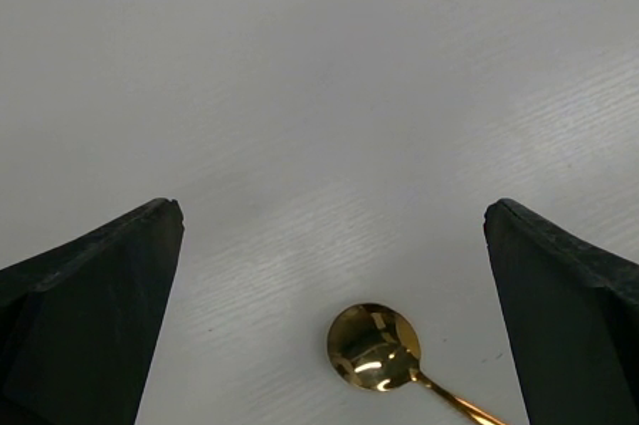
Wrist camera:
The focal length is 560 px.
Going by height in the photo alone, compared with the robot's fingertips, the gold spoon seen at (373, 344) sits lower.
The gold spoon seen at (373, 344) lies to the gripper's right.
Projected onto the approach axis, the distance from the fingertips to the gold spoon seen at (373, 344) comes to 0.7 centimeters.
